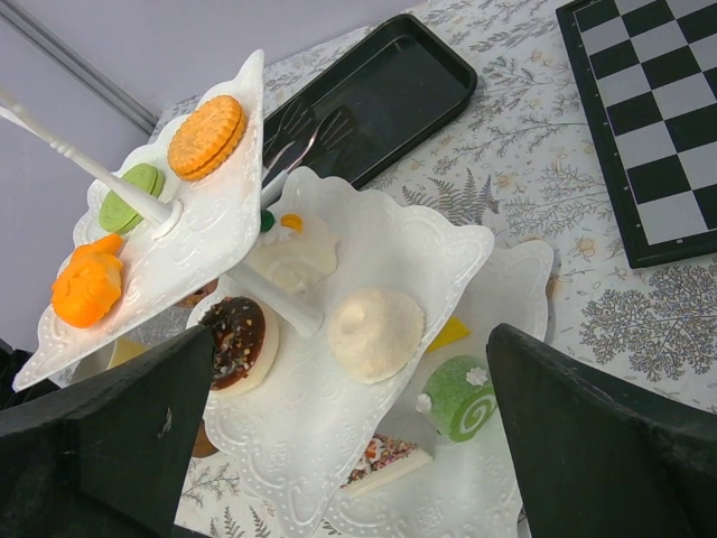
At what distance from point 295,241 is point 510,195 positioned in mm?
234

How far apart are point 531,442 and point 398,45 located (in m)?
0.649

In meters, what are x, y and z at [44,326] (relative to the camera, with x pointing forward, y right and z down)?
(0.233, -0.154, 0.028)

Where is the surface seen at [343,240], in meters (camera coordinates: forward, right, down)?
(0.340, -0.011, -0.020)

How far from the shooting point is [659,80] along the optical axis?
0.404 m

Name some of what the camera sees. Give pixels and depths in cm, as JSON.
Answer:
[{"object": "chocolate donut", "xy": [234, 336], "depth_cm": 32.7}, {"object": "round white cake", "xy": [374, 330], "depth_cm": 25.5}, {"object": "orange cake", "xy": [89, 281], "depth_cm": 22.1}, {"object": "orange cookie", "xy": [207, 135], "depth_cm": 23.7}, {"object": "green roll", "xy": [458, 395], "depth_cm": 33.5}, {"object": "green macaron", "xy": [113, 212], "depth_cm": 26.7}]

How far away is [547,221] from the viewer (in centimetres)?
41.9

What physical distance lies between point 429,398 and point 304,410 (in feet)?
0.320

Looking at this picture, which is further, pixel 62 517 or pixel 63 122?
pixel 63 122

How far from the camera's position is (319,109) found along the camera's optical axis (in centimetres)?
69.0

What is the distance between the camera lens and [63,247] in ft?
2.847

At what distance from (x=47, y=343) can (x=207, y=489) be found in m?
0.309

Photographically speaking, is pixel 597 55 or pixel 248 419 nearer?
pixel 248 419

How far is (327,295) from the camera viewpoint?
0.325 meters

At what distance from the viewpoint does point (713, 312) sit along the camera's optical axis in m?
0.323

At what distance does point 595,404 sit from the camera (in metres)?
0.085

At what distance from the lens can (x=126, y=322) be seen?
0.205 meters

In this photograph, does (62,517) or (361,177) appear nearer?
(62,517)
